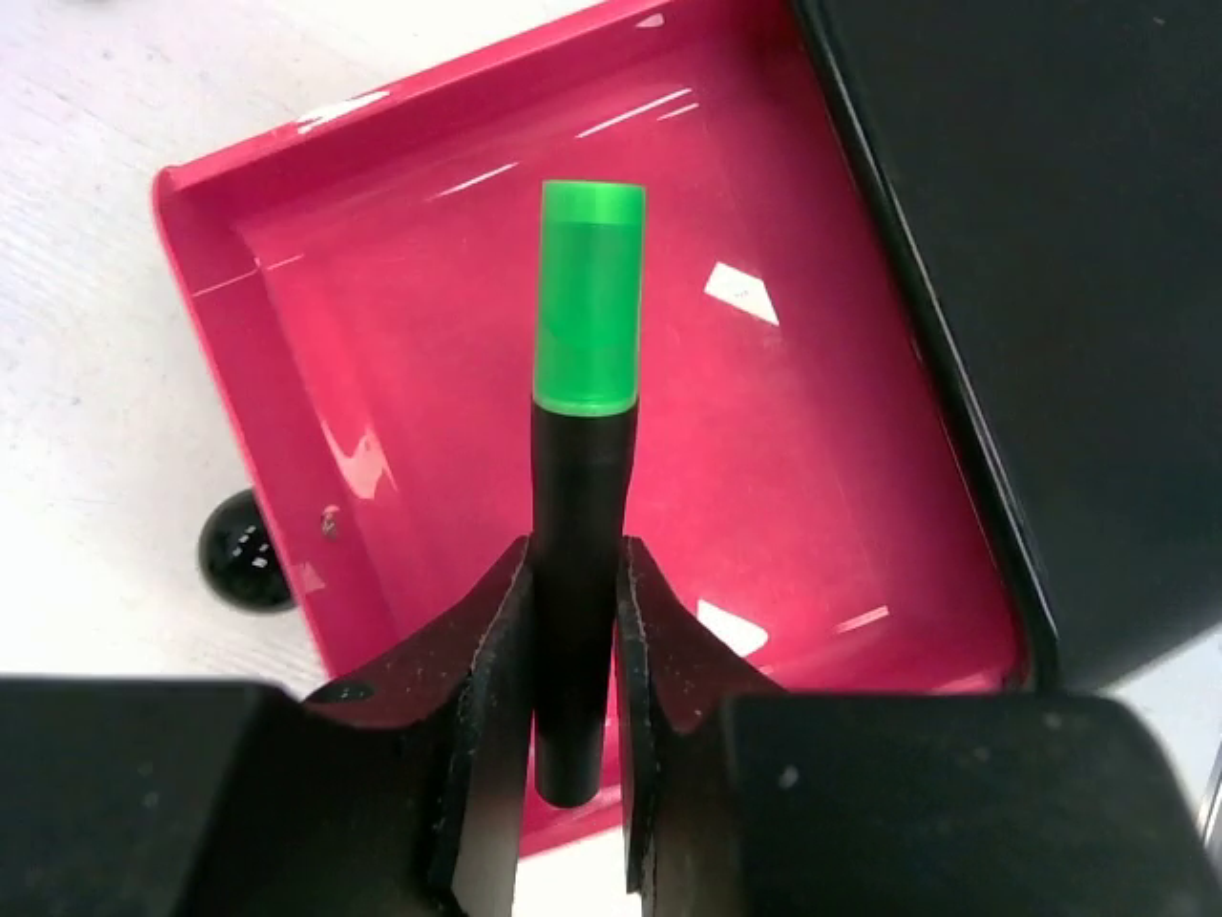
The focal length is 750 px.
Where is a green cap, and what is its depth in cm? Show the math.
Pixel: (587, 295)
Endpoints: (584, 417), (593, 182)
Apparent size = √((593 − 584)² + (417 − 182)²) = 235 px
Real size ≈ 3.2 cm
Distance = focal length × real size ÷ apparent size = 750 × 3.2 ÷ 235 = 10.2 cm
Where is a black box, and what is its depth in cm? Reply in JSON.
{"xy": [1051, 287], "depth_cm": 15.0}
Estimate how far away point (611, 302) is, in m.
0.103
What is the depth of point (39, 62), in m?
0.274
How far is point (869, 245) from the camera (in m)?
0.180
